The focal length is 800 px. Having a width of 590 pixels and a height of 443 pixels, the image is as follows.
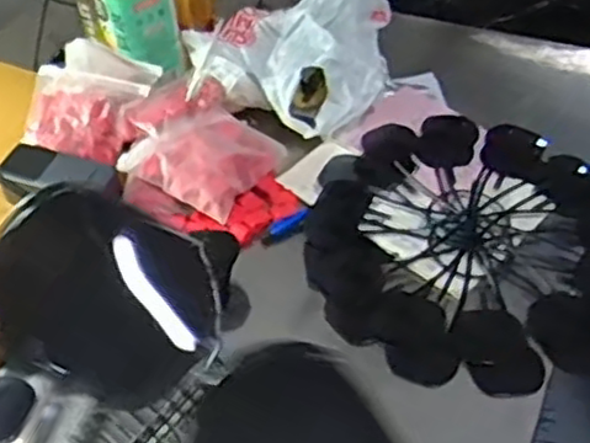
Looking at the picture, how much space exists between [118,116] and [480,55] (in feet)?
1.625

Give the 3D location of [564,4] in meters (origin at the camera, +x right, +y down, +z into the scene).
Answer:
(0.475, -0.384, 1.423)

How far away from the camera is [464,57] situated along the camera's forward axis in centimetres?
108.7

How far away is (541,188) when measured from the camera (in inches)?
33.95

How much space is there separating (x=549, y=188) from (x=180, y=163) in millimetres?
393

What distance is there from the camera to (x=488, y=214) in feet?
2.705

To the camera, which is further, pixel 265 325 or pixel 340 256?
pixel 265 325

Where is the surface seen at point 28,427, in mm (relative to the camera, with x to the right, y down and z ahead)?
(-231, 179, 697)

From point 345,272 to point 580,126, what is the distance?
45.8cm

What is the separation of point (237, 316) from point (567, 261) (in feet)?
1.078

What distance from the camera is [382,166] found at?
0.899m

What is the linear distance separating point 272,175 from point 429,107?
0.224m

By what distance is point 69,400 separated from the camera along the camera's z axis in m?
0.715

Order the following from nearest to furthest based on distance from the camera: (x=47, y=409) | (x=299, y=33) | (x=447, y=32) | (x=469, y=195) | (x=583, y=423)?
(x=47, y=409)
(x=469, y=195)
(x=299, y=33)
(x=447, y=32)
(x=583, y=423)

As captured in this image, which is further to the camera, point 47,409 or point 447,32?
point 447,32

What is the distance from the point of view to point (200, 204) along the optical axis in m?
0.839

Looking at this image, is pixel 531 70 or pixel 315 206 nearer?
pixel 315 206

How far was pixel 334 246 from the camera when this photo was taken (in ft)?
2.792

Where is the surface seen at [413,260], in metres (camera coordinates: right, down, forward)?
(0.116, 0.038, 0.800)

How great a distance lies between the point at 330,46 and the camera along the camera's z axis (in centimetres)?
90.1

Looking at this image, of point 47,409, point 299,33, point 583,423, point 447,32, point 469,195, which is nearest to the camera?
point 47,409

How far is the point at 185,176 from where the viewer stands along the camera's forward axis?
845 millimetres

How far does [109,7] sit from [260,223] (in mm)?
313
